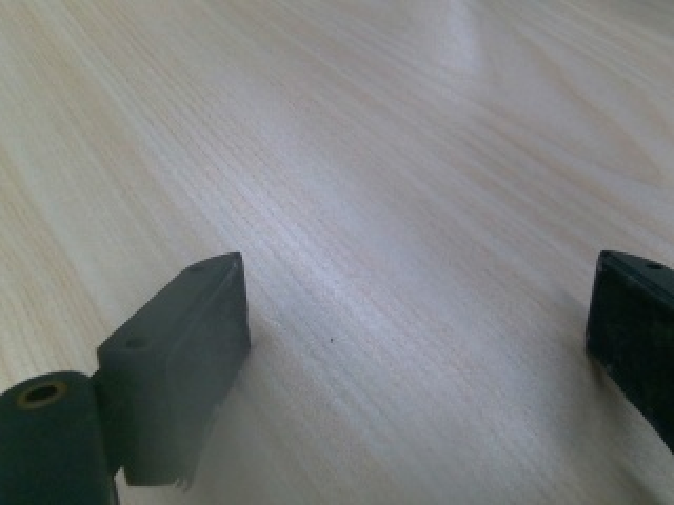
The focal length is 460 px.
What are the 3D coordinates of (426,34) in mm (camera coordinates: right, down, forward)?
(31, -75, 155)

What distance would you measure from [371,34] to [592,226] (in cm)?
9.7

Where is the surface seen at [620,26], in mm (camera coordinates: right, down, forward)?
(99, -79, 150)

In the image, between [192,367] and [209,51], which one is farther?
[209,51]

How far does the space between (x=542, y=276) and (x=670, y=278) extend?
0.122 ft

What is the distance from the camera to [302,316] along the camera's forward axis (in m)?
0.109

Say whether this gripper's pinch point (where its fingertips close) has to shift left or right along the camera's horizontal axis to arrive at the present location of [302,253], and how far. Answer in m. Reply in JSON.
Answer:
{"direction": "left", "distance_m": 0.028}

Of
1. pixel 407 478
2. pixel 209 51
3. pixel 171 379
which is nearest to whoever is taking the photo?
pixel 171 379

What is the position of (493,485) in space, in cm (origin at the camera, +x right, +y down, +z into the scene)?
(3.1, 4.6, 8.8)

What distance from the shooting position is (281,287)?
0.371 feet

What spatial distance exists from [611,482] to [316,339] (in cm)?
6.8

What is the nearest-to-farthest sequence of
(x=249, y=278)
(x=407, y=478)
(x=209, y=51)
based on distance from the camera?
(x=407, y=478), (x=249, y=278), (x=209, y=51)

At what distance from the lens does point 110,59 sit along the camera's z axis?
15.8 centimetres

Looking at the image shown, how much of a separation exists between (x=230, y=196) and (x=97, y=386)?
0.236 ft

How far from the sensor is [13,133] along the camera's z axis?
14.3 cm

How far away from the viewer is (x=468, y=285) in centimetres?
10.9

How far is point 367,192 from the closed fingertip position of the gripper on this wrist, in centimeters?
2.8

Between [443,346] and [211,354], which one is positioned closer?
[211,354]

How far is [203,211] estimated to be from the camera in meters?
0.125

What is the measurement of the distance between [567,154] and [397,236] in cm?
5.7

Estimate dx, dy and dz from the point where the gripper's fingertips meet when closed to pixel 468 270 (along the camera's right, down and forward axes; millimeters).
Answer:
(14, -2, 0)

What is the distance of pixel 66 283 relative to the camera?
117 millimetres

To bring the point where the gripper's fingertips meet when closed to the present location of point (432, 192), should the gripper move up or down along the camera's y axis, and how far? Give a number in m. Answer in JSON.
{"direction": "up", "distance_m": 0.023}

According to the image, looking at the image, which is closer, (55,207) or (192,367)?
(192,367)

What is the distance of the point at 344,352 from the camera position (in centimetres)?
10.4

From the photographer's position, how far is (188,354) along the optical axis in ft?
0.226
